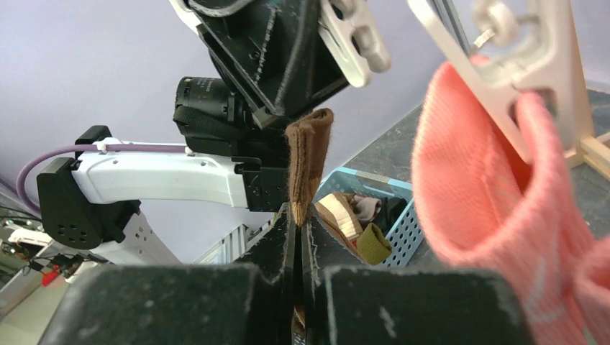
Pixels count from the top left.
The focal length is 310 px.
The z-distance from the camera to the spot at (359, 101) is 77.5 centimeters.
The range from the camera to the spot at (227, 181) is 31.0 centimeters.
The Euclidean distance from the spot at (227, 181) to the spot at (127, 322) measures 28.5 centimeters.
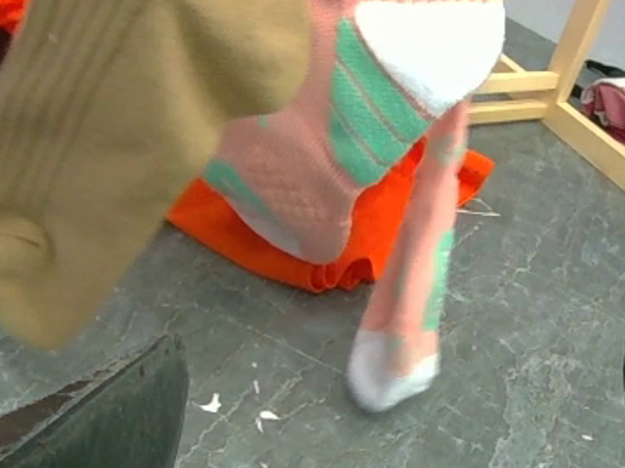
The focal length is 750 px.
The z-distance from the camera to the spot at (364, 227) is 43.8 centimeters.
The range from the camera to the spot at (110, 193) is 25.5 centimeters.
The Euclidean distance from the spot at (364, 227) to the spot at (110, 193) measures 20.7 centimeters.
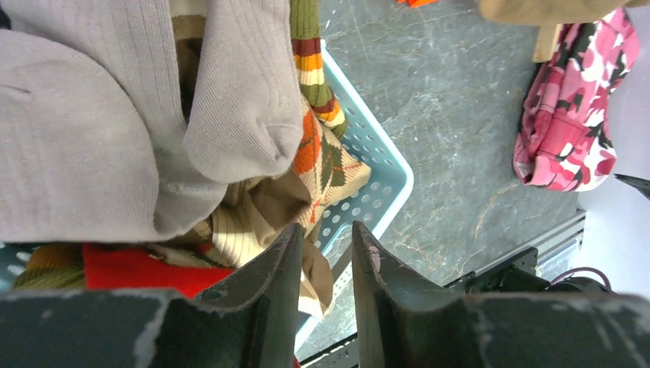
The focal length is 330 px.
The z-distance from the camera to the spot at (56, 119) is 12.0 centimeters.
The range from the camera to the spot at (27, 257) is 17.2 centimeters.
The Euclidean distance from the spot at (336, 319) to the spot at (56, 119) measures 33.6 centimeters.
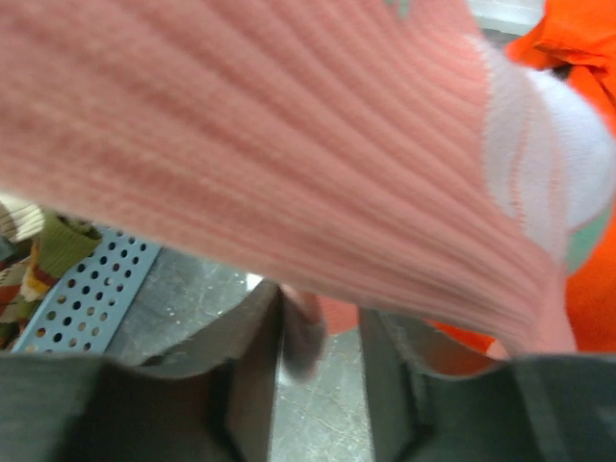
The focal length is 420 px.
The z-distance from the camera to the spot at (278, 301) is 12.2 centimeters.
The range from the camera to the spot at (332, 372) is 29.8 centimeters.
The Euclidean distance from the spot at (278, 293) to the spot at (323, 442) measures 19.7 centimeters.
